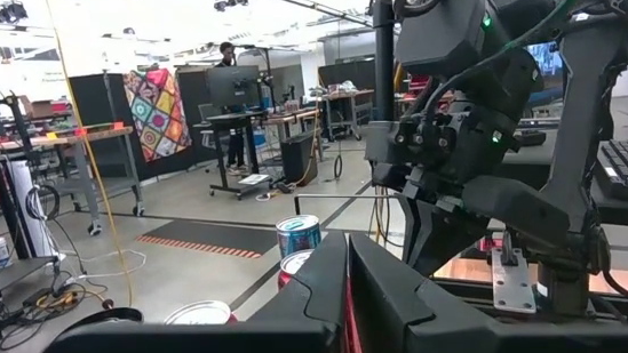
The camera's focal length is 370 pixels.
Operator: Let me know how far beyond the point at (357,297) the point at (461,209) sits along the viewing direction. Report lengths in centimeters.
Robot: 19.1
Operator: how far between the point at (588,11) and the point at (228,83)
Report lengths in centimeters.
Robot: 408.4
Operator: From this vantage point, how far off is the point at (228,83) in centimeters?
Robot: 419.4
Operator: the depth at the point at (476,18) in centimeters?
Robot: 23.1
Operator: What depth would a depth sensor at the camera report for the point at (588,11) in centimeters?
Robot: 40.9
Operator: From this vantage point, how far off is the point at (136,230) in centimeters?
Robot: 365.9
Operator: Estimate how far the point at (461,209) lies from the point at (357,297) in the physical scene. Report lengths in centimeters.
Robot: 21.6
